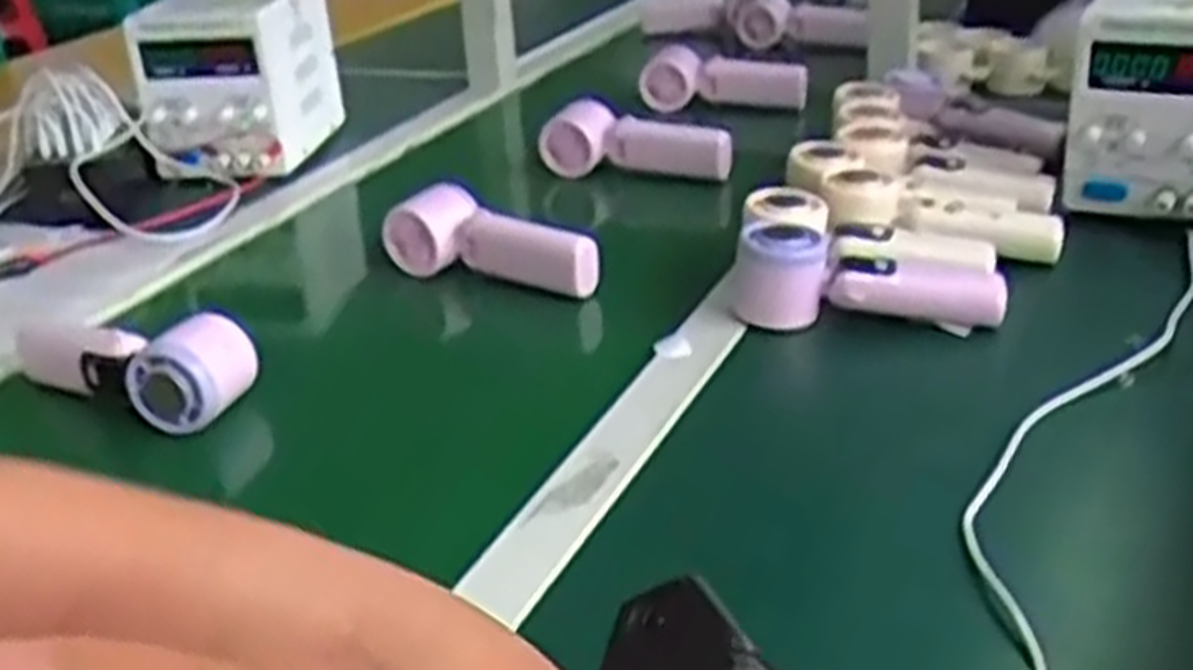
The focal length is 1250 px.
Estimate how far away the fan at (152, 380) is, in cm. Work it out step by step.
Endpoints: (23, 372), (259, 353)
Real span ≈ 14.5 cm
Span in the image = √((259 − 23)² + (372 − 353)²) = 237 px
Distance from the camera = focal length × real span ÷ span in the image = 1250 × 14.5 ÷ 237 = 76.5 cm
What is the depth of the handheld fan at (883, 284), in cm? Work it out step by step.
Endpoints: (733, 276), (1004, 276)
Real span ≈ 17.3 cm
Span in the image = 1004 − 733 = 271 px
Distance from the camera = focal length × real span ÷ span in the image = 1250 × 17.3 ÷ 271 = 79.8 cm
